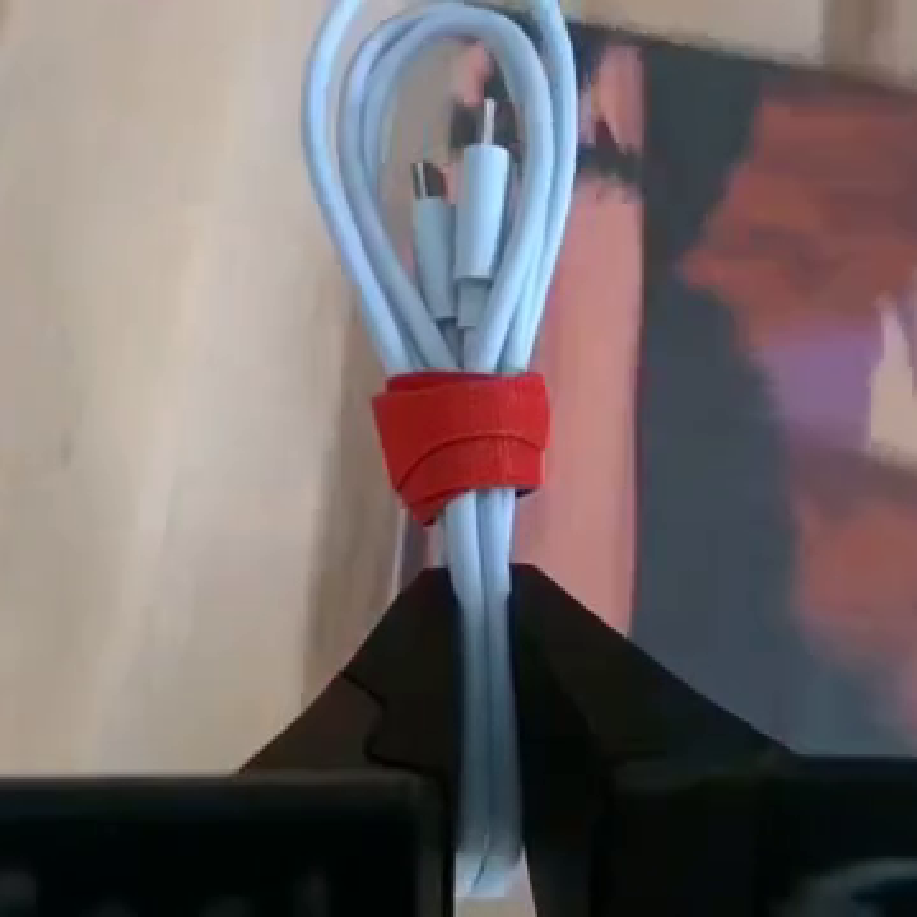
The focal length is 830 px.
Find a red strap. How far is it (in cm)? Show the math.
Pixel: (462, 439)
Opposite edges: (383, 458), (549, 416)
Apparent span = sqrt((549 - 383)^2 + (458 - 416)^2) = 171 px
Real span ≈ 2.1 cm
Depth = focal length * real span / apparent span = 830 * 2.1 / 171 = 10.2 cm
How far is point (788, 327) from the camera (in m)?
0.171
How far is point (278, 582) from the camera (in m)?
0.152
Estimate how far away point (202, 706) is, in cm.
14.5
